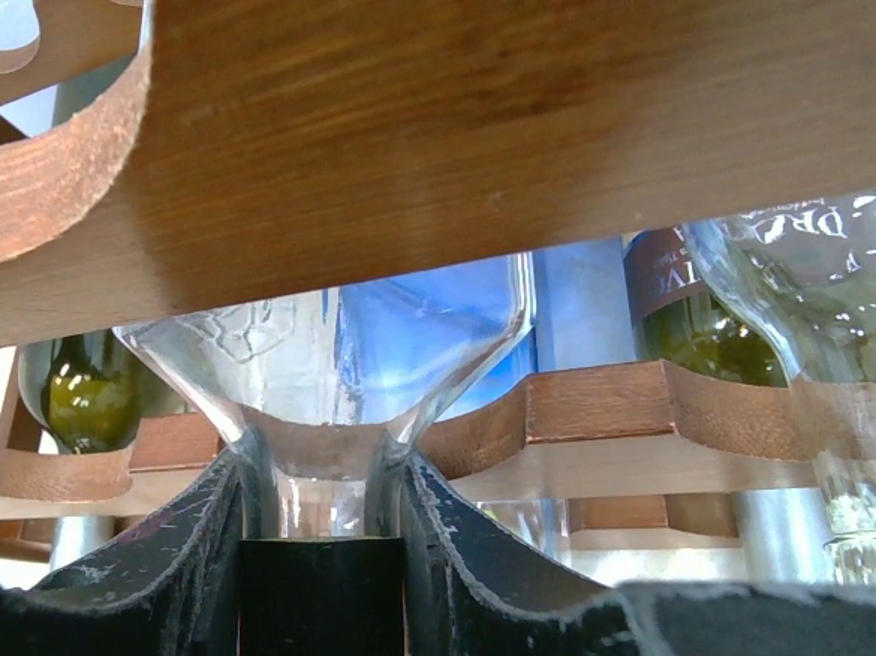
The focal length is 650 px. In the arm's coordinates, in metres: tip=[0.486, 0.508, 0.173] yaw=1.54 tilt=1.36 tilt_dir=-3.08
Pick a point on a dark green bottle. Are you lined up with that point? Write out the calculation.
Dark green bottle: at (691, 333)
Where the gripper would land if lowered vertically: (327, 453)
Offset right in the image: about 0.091 m
Offset up in the image: about 0.052 m
Image right, in the arm's axes = (cos(yaw), sin(yaw)) = (cos(1.54), sin(1.54)) = (0.031, 1.000)
Image up, in the arm's axes = (-sin(yaw), cos(yaw)) = (-1.000, 0.031)
Move = offset right * image right + offset up * image up = 0.091 * (0.031, 1.000) + 0.052 * (-1.000, 0.031) = (-0.049, 0.093) m
Target = tip + move = (0.486, 0.508) + (-0.049, 0.093) = (0.437, 0.601) m
Distance to move = sqrt((-0.049)^2 + 0.093^2) = 0.105 m
Lined up (within 0.02 m)? 0.105 >= 0.02, so no
